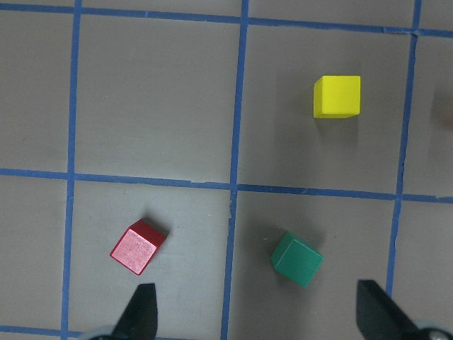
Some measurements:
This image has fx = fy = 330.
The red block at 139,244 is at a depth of 17.0 inches.
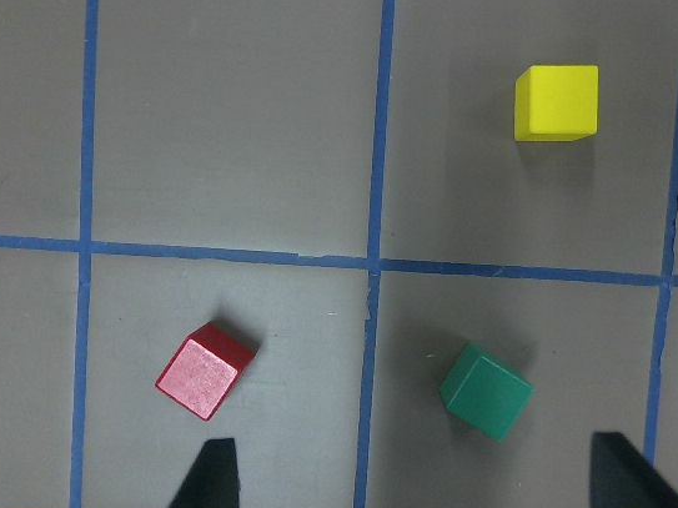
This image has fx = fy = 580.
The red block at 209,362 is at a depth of 16.9 inches.
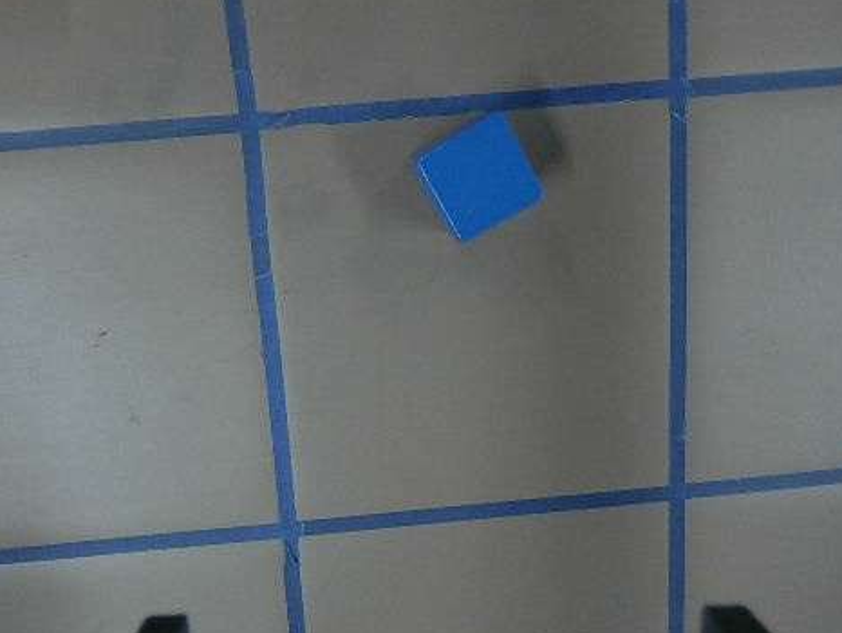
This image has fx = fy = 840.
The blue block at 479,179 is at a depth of 16.6 inches.
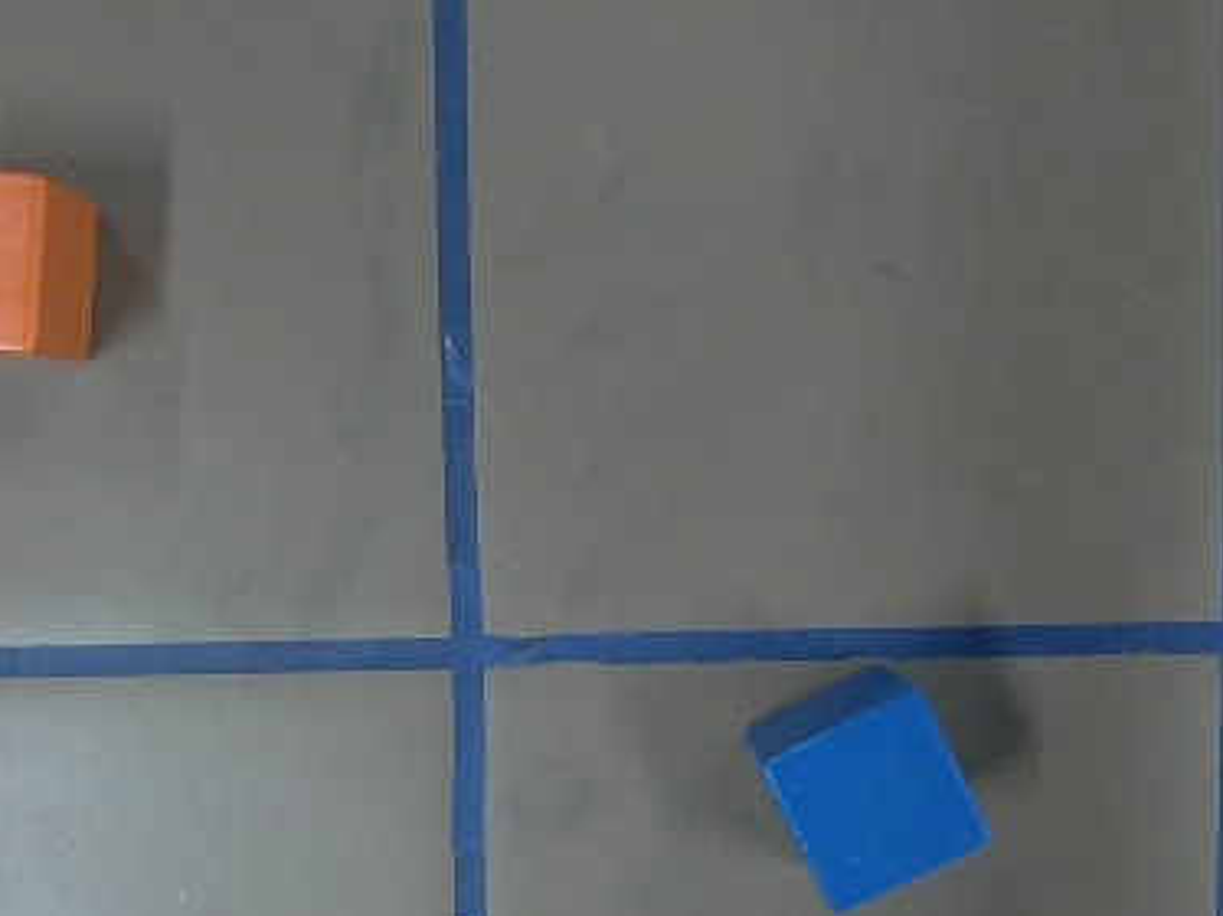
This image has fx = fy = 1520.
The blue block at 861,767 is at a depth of 16.7 inches.
